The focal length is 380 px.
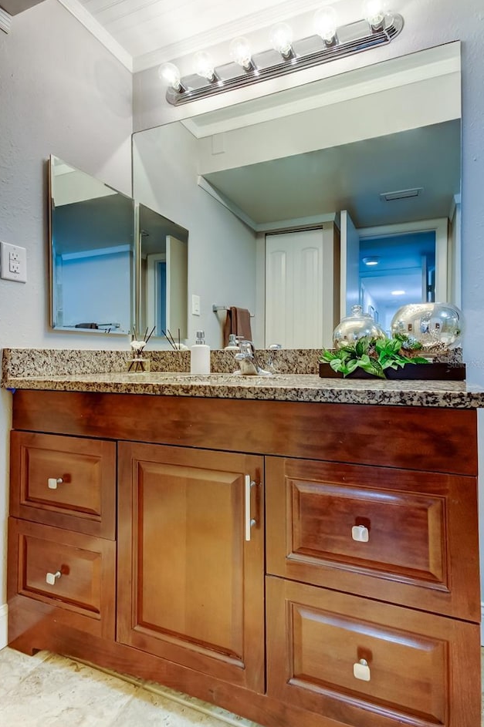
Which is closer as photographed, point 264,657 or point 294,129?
point 264,657

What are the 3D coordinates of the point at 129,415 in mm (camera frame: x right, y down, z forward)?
(-303, 140, 1025)

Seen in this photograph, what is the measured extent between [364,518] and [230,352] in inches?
38.8

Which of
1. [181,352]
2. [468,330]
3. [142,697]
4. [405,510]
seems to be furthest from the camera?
[181,352]

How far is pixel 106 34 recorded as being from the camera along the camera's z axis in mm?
1634

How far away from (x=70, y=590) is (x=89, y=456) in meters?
0.41

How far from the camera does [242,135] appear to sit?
1.60 m

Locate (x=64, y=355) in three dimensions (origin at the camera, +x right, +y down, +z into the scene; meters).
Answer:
(-0.67, -0.03, 1.44)

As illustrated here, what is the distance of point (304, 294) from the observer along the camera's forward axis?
151 cm

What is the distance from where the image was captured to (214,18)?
5.16 feet

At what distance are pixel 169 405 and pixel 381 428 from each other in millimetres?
511

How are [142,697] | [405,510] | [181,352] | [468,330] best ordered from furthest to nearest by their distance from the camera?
[181,352] → [468,330] → [142,697] → [405,510]

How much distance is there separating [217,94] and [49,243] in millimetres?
955

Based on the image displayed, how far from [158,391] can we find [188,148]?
1.26 meters

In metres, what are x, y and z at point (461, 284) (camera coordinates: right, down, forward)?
(0.75, -0.27, 1.30)

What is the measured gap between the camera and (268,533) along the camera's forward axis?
87cm

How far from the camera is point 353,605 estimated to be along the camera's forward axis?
2.60ft

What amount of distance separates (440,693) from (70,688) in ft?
3.19

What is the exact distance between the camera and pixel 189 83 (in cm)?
165

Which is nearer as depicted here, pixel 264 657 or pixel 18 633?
pixel 264 657

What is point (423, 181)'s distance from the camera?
1335 mm

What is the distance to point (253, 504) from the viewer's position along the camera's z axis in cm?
88

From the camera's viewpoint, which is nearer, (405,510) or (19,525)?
(405,510)
